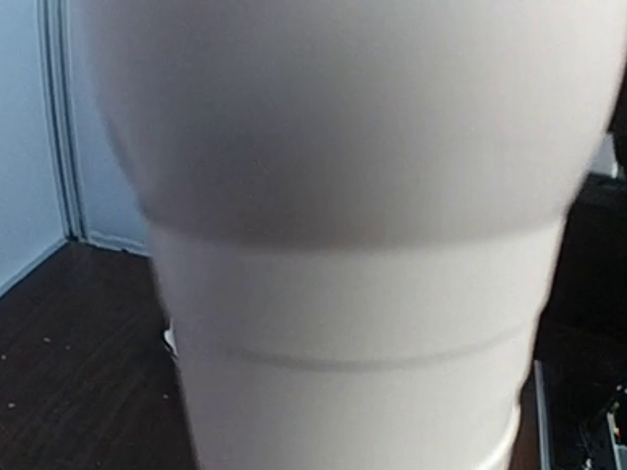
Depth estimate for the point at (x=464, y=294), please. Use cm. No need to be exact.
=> Depth: 4cm.
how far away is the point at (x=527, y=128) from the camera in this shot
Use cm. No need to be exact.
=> I'd say 4cm.
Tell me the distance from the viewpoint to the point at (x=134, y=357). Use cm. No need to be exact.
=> I'd say 59cm.
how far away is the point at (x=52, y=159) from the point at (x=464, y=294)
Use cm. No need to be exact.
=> 87cm or so.
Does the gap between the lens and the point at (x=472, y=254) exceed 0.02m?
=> yep
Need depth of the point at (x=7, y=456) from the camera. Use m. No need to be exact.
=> The depth is 0.44m.
